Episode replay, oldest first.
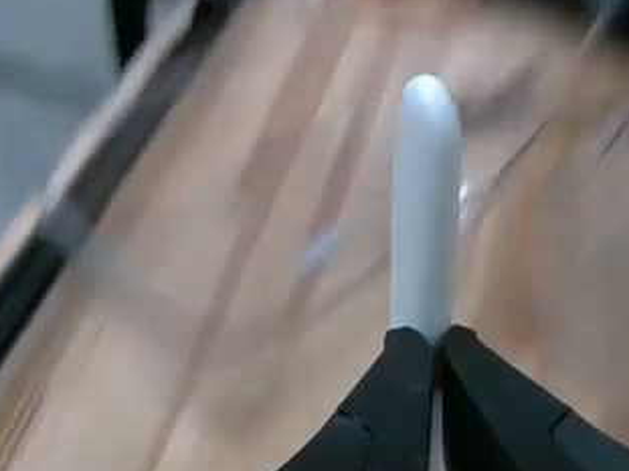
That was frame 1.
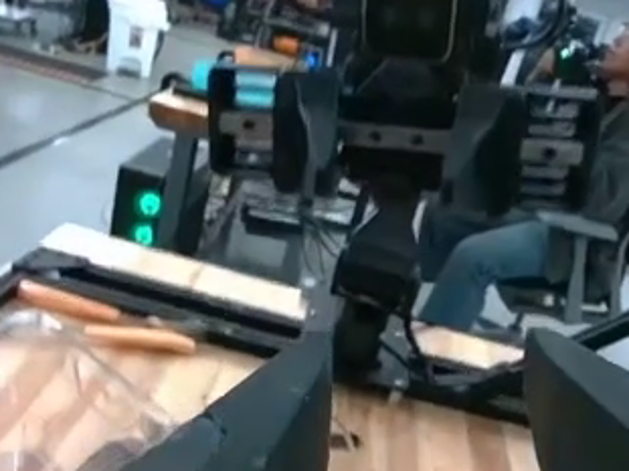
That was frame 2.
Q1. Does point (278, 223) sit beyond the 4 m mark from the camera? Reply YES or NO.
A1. NO

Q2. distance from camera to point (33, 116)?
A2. About 4.271 m

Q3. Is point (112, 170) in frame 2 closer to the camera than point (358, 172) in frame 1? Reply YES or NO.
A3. NO

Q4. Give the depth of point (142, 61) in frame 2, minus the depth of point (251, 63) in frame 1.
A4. 4.864 m

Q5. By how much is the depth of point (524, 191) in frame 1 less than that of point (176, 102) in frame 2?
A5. 1.345 m

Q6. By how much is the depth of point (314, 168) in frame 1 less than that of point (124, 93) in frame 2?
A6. 4.778 m

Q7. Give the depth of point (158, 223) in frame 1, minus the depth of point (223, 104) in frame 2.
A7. 0.090 m

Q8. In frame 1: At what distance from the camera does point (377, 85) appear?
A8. About 0.524 m

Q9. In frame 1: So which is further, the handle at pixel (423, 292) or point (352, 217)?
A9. Point (352, 217)

